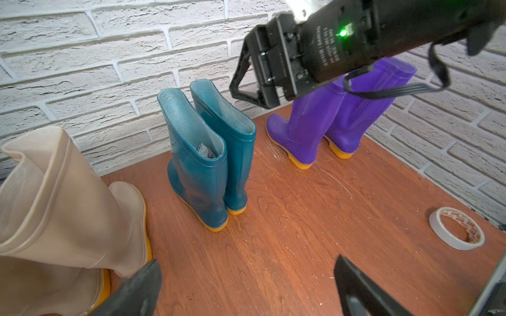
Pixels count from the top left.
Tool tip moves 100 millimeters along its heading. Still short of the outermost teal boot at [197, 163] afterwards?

yes

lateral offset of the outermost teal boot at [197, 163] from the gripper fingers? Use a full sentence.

With respect to the gripper tips, the lateral displacement of the outermost teal boot at [197, 163] is 7.0 centimeters left.

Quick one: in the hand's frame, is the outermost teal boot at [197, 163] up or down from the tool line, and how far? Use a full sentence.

The up/down move of the end effector in its own frame that lines it up with the outermost teal boot at [197, 163] is 2.3 centimeters down.

